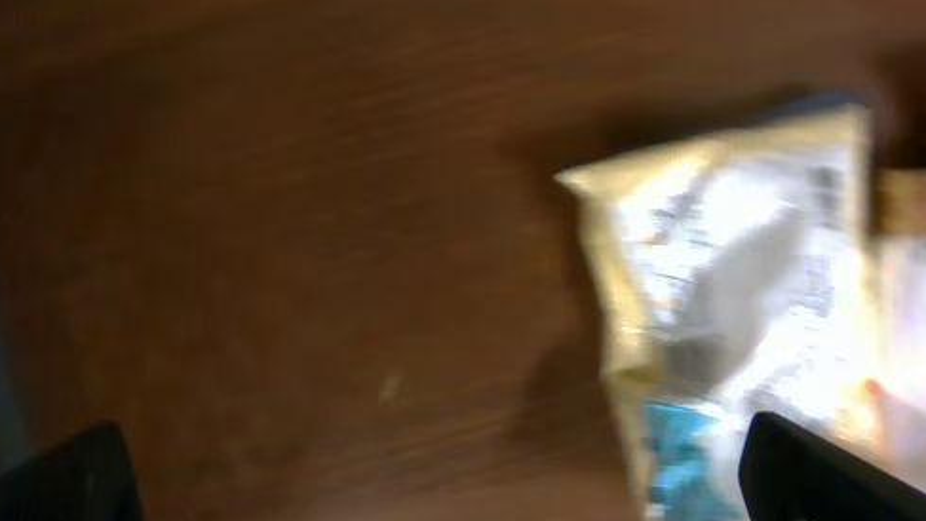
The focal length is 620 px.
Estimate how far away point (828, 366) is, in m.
0.264
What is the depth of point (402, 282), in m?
0.322
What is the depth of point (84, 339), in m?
0.345
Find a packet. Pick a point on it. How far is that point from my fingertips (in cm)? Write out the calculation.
Where the fingertips would meet: at (434, 451), depth ≈ 9.5 cm
Packet: at (725, 213), depth ≈ 26.1 cm
Ahead = object depth − fingertip depth = 26.1 − 9.5 = 16.6 cm
Right of the fingertips ≈ 12.1 cm
Down from the fingertips ≈ -4.2 cm
Straight-line distance = √(ahead² + right² + down²) = √(16.6² + 12.1² + (-4.2)²) = 21.0 cm
